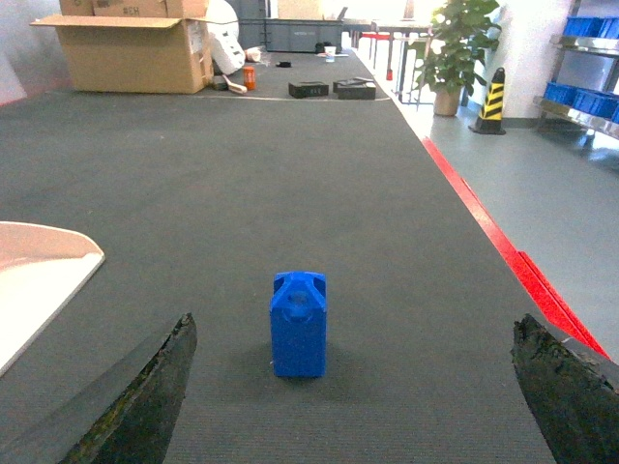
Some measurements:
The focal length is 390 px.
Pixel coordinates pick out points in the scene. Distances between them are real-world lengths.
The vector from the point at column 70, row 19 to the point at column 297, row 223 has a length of 50.2 inches.
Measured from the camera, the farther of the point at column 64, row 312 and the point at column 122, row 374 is the point at column 64, row 312.
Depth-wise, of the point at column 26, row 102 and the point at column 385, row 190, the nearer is the point at column 385, row 190.
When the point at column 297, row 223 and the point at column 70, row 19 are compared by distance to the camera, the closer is the point at column 297, row 223.
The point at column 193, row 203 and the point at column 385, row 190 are 13.4 inches apart.
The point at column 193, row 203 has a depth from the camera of 25.4 inches.
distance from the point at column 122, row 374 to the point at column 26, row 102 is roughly 62.3 inches
